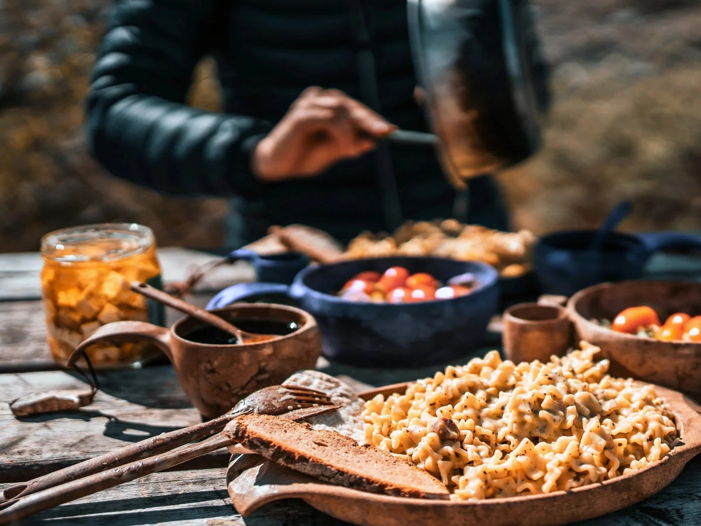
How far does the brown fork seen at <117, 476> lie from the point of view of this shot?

Approx. 715mm

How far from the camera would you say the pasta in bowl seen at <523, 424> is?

Approx. 727mm

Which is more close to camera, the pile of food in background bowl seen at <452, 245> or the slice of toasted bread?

The slice of toasted bread

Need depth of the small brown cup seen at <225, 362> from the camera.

Approx. 812mm

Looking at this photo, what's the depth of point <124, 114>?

Approx. 1464mm

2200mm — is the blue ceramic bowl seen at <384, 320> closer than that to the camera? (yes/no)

Yes

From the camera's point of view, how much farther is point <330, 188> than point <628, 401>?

Approx. 711mm

